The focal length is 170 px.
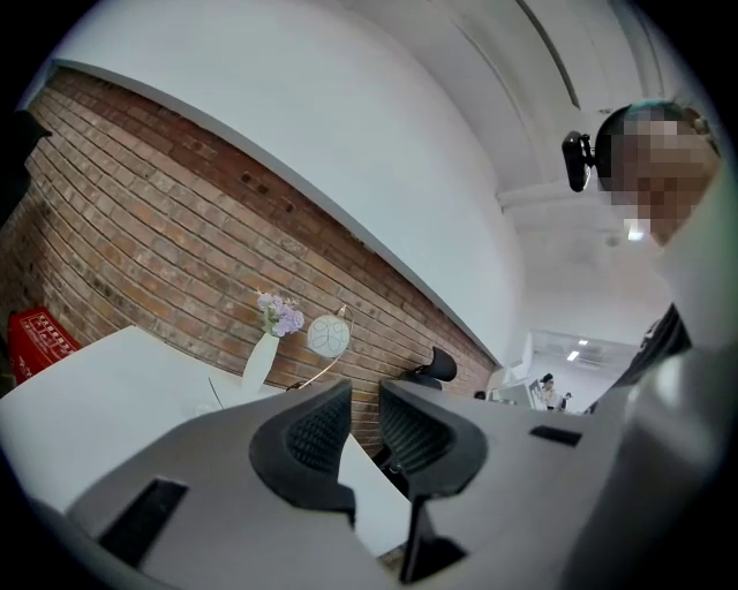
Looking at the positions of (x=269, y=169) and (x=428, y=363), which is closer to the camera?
(x=269, y=169)

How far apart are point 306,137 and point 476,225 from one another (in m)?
1.212

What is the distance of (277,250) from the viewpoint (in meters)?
0.566

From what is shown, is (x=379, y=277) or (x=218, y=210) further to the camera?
(x=379, y=277)

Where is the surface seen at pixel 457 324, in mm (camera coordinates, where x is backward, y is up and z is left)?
(-1177, -215, -636)

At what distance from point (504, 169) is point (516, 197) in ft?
1.177

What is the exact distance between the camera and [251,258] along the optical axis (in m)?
0.520

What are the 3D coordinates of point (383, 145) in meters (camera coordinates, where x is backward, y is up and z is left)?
(-0.608, 0.639, -0.059)

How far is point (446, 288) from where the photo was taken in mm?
919

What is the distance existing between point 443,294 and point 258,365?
0.891 meters

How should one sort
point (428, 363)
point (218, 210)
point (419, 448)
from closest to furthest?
point (419, 448), point (218, 210), point (428, 363)

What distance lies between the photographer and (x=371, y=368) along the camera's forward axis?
848 mm

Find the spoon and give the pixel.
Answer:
(213,391)

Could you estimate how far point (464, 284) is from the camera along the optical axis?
3.404 ft

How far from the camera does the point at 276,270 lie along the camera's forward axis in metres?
0.569

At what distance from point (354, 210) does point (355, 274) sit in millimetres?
278

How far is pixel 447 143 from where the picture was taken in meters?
0.885

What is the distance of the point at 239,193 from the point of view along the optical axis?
467 mm
